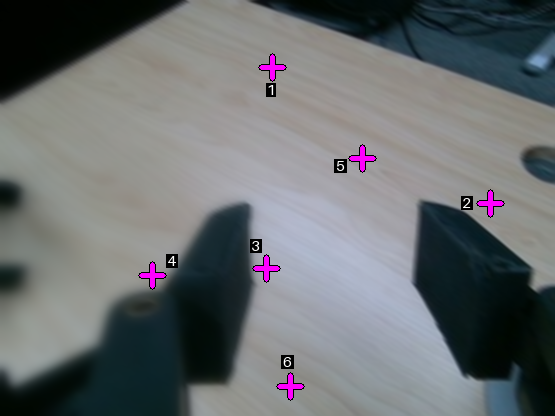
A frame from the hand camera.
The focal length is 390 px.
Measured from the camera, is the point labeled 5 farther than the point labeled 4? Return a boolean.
true
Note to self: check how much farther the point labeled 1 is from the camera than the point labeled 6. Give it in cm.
22.0 cm
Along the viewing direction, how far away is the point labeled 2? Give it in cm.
33.1 cm
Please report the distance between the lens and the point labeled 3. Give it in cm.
31.7 cm
